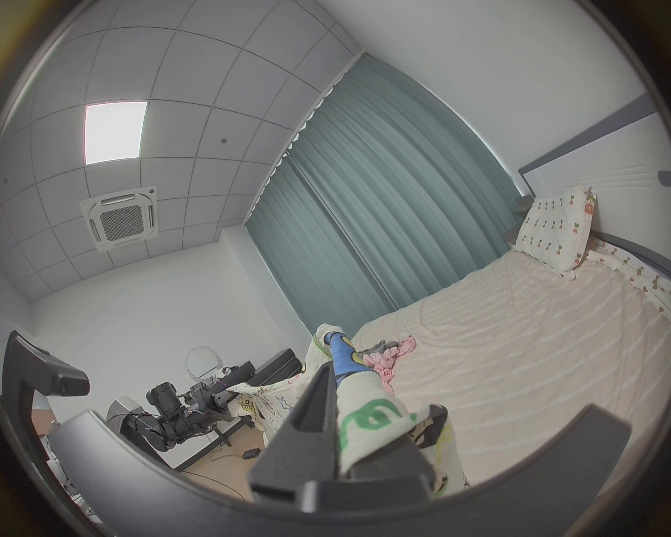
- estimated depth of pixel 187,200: 6.2 ft
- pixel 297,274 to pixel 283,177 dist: 4.8 ft
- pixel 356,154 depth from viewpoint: 5.7 ft
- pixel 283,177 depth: 7.9 ft
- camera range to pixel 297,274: 9.1 ft
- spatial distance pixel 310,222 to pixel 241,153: 4.2 ft
